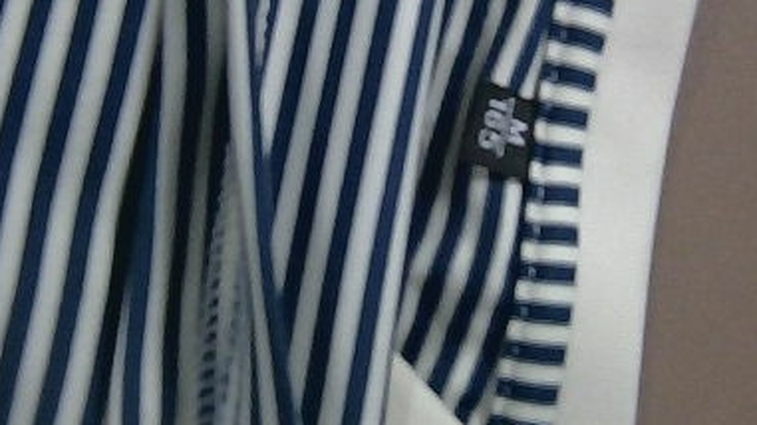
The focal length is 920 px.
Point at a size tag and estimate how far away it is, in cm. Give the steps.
Position in the image: (499, 126)
Edge pixels: (491, 171), (508, 89)
Size in pixels = √((508 - 491)² + (171 - 89)²) = 84 px
Actual size ≈ 1.4 cm
Depth = focal length · actual size / size in pixels = 920 · 1.4 / 84 = 15.3 cm
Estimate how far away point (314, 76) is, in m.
0.137
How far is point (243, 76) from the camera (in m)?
0.131
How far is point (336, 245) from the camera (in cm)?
13.4
